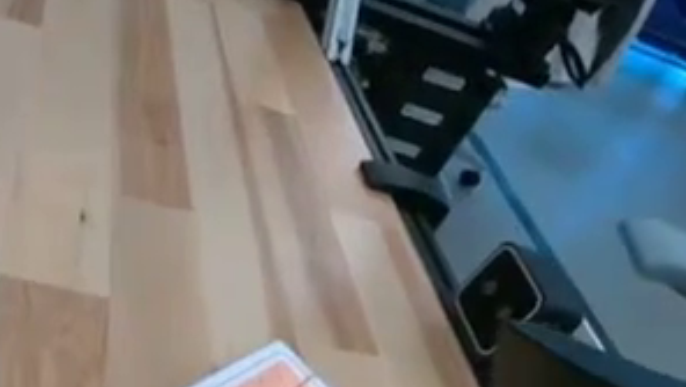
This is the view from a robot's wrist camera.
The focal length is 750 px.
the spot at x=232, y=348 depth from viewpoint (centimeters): 31.4
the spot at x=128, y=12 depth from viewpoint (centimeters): 52.7
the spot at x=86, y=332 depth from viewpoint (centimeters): 27.9
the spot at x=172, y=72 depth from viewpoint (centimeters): 48.8
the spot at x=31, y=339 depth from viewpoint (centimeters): 26.2
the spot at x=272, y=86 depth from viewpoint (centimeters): 54.4
